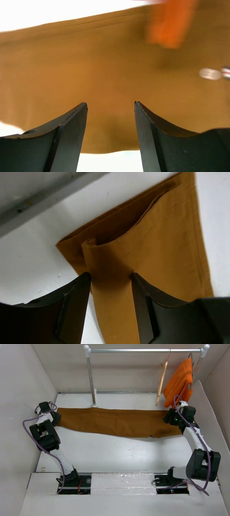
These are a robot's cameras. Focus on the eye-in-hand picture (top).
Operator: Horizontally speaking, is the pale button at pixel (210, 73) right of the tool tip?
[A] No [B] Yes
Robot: B
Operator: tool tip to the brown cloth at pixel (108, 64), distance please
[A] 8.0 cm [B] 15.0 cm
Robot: B
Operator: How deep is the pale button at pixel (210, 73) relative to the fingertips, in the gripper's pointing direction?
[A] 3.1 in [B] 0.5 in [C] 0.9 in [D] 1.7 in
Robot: A
